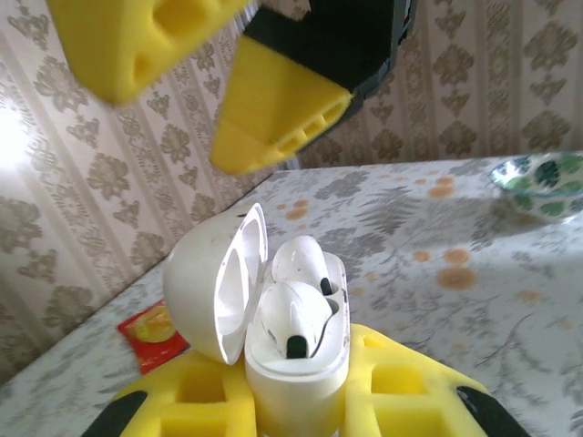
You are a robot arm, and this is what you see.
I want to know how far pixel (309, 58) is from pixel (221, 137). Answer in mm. 50 mm
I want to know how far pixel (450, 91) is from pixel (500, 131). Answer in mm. 117 mm
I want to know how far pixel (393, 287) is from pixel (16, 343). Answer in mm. 463 mm
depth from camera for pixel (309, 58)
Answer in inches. 5.9 in
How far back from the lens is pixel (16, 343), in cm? 43.6 cm
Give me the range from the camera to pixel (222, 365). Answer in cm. 6.8 cm
